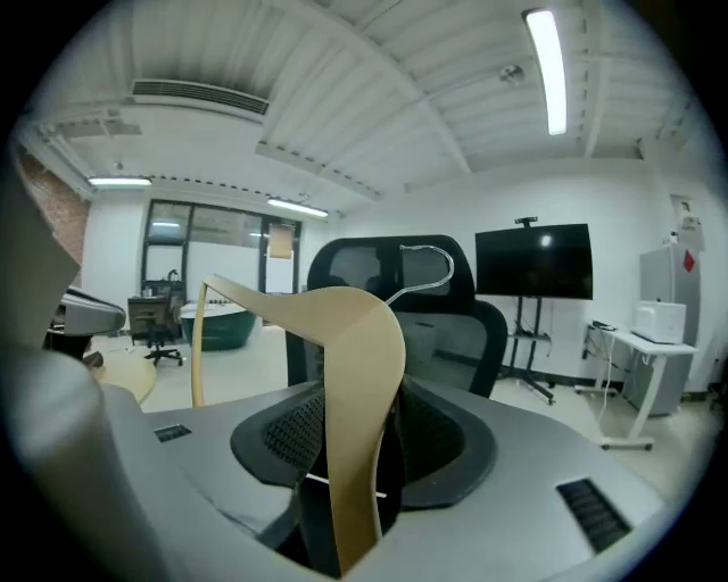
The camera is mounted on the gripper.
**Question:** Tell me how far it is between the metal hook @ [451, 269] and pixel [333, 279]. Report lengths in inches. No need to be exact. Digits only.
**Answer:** 11

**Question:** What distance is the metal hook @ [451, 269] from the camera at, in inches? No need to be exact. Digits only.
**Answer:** 14

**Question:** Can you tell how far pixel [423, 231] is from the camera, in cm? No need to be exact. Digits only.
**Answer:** 295

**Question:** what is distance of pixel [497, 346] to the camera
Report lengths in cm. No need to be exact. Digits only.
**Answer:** 31

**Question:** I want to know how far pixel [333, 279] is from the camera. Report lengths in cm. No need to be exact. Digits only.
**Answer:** 40

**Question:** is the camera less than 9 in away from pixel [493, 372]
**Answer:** no

